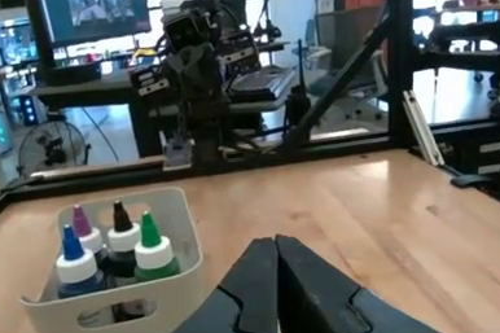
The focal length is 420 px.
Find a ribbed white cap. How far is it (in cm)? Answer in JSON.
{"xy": [154, 258], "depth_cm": 30.4}
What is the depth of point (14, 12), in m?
4.594
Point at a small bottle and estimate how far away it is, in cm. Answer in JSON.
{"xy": [77, 268], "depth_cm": 30.2}
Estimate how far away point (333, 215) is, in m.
0.552
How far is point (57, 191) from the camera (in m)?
0.753
